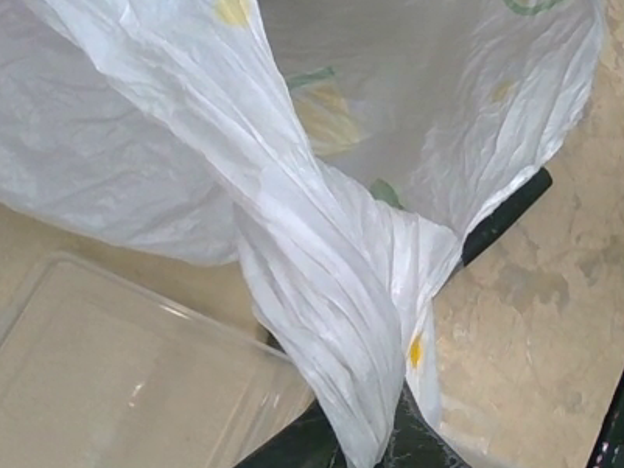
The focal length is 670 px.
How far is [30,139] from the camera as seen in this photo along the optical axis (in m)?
0.284

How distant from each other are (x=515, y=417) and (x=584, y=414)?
44 mm

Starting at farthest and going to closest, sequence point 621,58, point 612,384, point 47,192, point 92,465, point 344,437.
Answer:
point 621,58 > point 612,384 > point 92,465 > point 47,192 > point 344,437

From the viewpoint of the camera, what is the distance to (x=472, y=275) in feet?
1.213

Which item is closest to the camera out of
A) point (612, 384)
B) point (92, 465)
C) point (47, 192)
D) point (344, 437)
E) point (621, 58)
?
point (344, 437)

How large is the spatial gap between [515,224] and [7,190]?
259 millimetres

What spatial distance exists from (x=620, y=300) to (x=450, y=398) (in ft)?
0.418

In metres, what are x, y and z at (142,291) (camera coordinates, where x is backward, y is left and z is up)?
(-0.333, 0.079, -0.028)

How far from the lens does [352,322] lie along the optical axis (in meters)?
0.111

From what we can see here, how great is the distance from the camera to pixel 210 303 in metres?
0.339

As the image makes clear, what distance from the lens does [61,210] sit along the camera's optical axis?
0.958 feet

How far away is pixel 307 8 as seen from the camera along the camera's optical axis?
14.81 inches

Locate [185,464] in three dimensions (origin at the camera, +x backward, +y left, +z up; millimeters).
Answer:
(-321, 58, -109)

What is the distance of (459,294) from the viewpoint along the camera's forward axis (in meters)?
0.365

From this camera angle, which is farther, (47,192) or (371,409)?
(47,192)

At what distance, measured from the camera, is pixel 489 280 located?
37.1 cm

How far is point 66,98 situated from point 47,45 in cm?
2.0

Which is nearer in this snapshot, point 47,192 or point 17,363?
point 47,192

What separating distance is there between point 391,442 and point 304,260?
3.4 cm

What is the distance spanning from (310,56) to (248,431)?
0.202 metres

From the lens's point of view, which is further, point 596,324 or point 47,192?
point 596,324

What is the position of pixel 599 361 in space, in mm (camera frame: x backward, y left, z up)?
(-373, -170, -75)

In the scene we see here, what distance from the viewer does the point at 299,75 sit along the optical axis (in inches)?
14.69
